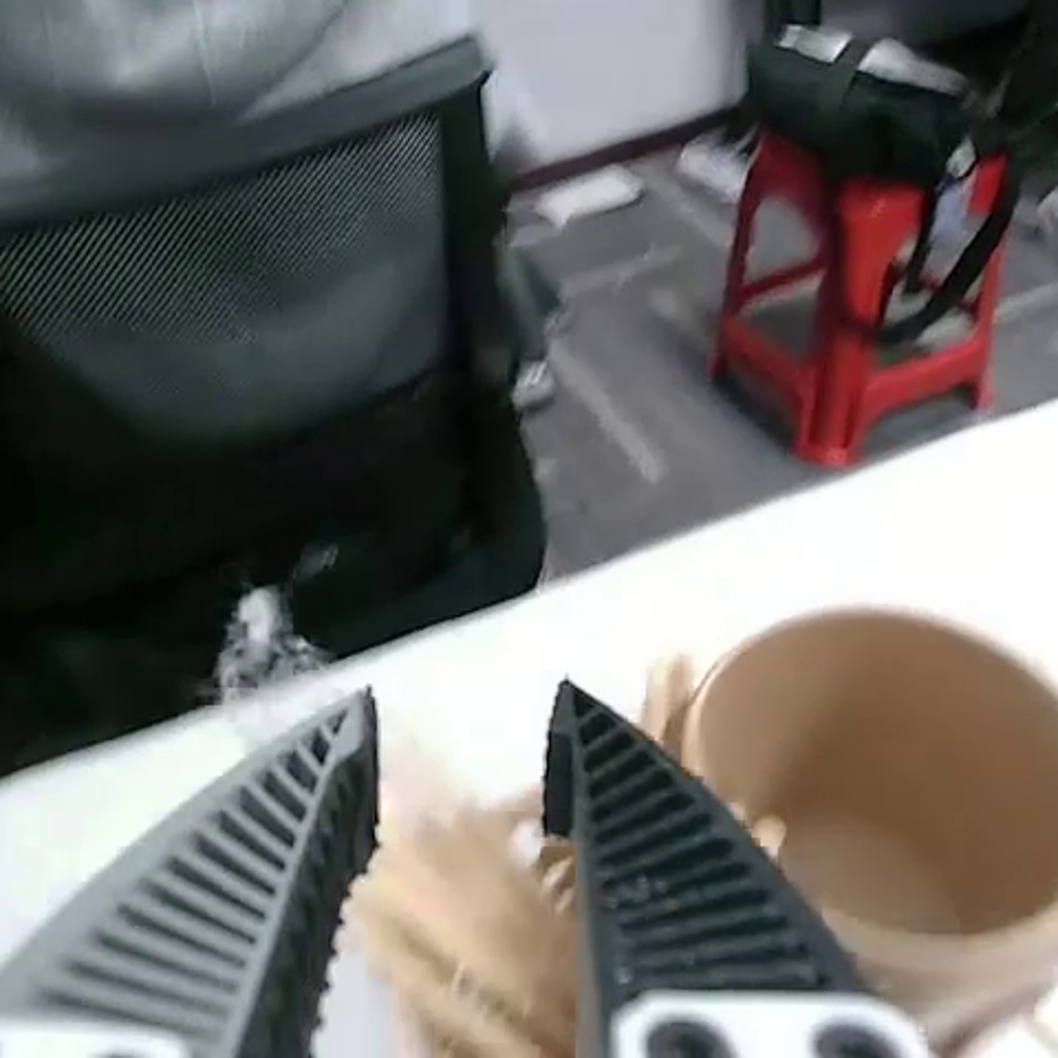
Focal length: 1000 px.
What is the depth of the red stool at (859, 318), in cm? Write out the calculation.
Real span: about 39.5 cm
Endpoints: (833, 466), (883, 186)
Span in pixels = sqrt((883 - 833)^2 + (466 - 186)^2) = 284 px
Depth = focal length * real span / span in pixels = 1000 * 39.5 / 284 = 139.1 cm
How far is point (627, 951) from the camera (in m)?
0.084
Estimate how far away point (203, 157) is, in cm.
50.7
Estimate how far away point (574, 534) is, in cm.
142.0
